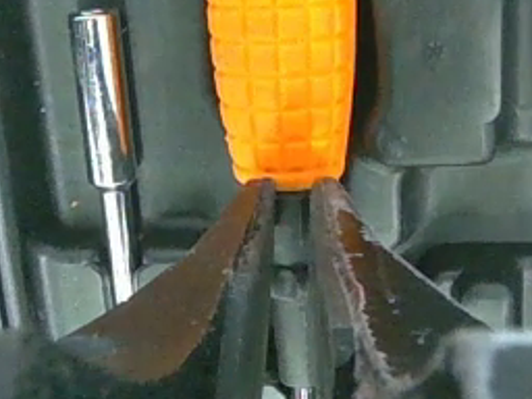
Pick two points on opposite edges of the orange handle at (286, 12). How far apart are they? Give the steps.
Real size: about 2.6 cm
Endpoints: (208, 16), (354, 10)
Apparent size = sqrt((354 - 208)^2 + (16 - 10)^2) = 146 px
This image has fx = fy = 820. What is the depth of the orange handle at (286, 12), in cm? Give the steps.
Depth = focal length * real size / apparent size = 820 * 2.6 / 146 = 14.6 cm
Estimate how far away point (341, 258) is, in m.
0.10
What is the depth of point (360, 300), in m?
0.09
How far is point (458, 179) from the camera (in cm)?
17.4
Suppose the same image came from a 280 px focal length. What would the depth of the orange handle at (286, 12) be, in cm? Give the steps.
Depth = focal length * real size / apparent size = 280 * 2.6 / 146 = 5.0 cm
